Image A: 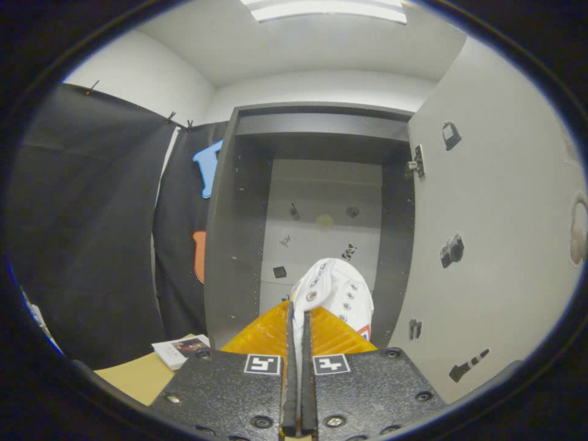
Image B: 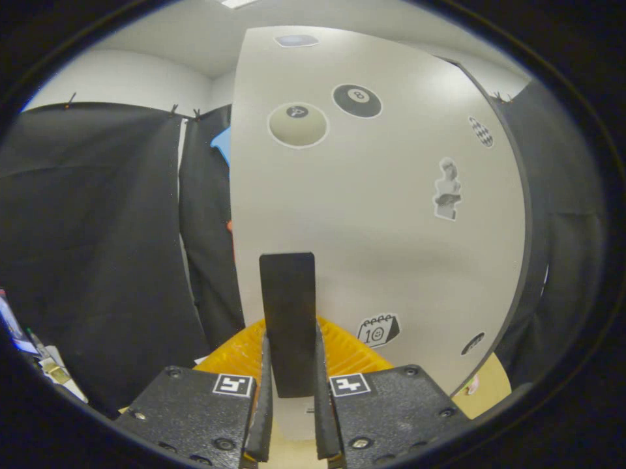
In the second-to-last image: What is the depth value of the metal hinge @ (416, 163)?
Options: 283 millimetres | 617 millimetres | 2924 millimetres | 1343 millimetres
283 millimetres

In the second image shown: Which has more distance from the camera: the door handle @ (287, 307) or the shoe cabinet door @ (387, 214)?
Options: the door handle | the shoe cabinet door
the shoe cabinet door

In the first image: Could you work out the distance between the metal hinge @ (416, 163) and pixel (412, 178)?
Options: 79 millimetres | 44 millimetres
44 millimetres

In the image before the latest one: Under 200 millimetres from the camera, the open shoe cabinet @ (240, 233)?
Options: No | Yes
No

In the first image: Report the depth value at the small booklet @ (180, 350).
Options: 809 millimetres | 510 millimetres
510 millimetres

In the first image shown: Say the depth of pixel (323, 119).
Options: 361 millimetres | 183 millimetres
361 millimetres

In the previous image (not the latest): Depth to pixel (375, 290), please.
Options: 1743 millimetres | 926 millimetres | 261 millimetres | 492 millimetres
492 millimetres

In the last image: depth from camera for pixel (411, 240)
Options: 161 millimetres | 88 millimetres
161 millimetres

